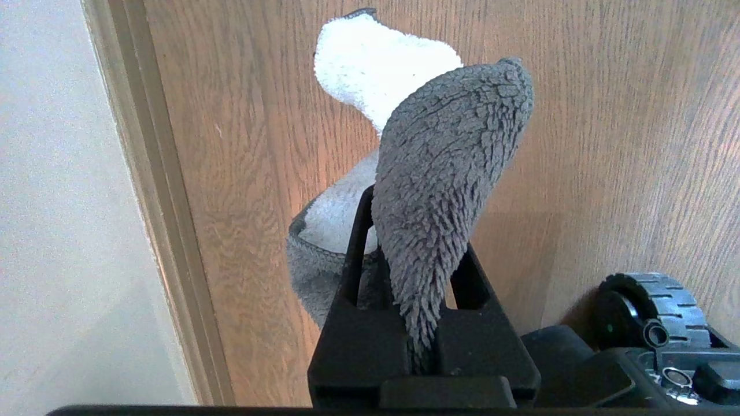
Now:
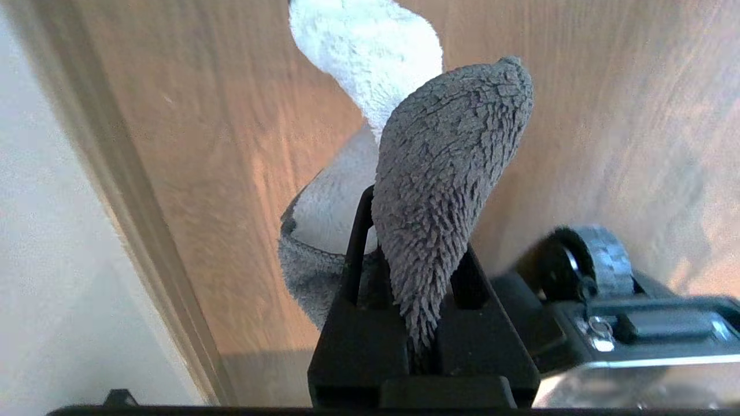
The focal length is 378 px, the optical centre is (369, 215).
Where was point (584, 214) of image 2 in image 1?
[639, 262]
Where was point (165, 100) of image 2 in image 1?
[215, 131]
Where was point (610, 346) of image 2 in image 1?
[693, 400]
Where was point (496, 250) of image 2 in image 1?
[542, 300]
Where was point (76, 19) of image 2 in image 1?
[150, 56]
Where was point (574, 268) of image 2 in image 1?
[635, 316]
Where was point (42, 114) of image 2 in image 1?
[107, 130]
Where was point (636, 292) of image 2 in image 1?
[715, 346]
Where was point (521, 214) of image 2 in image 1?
[568, 260]
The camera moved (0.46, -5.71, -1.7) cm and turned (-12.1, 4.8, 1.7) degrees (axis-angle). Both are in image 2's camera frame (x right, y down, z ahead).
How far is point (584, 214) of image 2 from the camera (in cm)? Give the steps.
Same point in image 1: (639, 262)
Lens distortion: small
Corrected for the turn = (639, 262) rotated by (12.1, -4.8, -1.7) degrees = (593, 174)
Disparity in y = 174 − 214 = -40 px
Pixels from centre = 174 − 215 = -41 px
Depth = (focal length × move down − pixels from centre × move ahead) ÷ disparity = (378 × (-5.71) − (-41) × (-1.7)) ÷ (-40) = (-2158.38 − 69.7) ÷ (-40) = -2228.08 ÷ (-40) = 55.7 cm
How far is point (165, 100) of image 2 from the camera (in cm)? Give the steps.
Same point in image 1: (215, 131)
Lens distortion: small
Corrected for the turn = (215, 131) rotated by (12.1, -4.8, -1.7) degrees = (159, 42)
Disparity in y = 42 − 100 = -58 px
Pixels from centre = 42 − 215 = -173 px
Depth = (focal length × move down − pixels from centre × move ahead) ÷ disparity = (378 × (-5.71) − (-173) × (-1.7)) ÷ (-58) = (-2158.38 − 294.1) ÷ (-58) = -2452.48 ÷ (-58) = 42.3 cm
